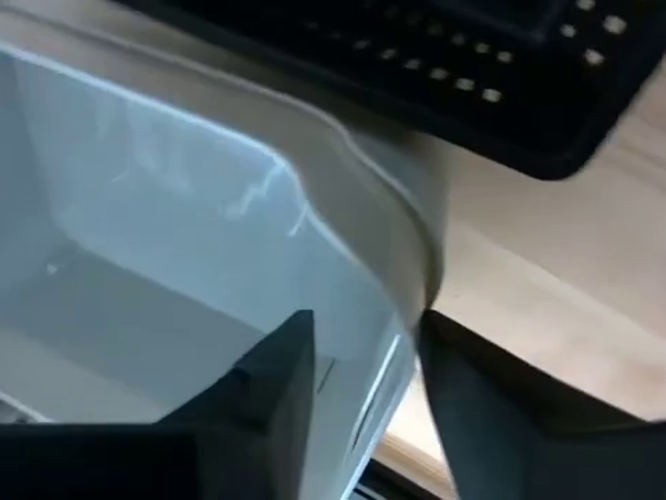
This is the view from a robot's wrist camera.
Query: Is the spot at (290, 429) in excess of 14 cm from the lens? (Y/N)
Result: N.
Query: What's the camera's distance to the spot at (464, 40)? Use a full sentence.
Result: The spot at (464, 40) appears at a camera distance of 13.9 cm.
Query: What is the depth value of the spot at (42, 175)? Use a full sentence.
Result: The spot at (42, 175) has a depth from the camera of 22.9 cm.
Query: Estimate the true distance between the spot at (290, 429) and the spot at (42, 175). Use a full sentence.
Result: The distance from the spot at (290, 429) to the spot at (42, 175) is 22.4 cm.
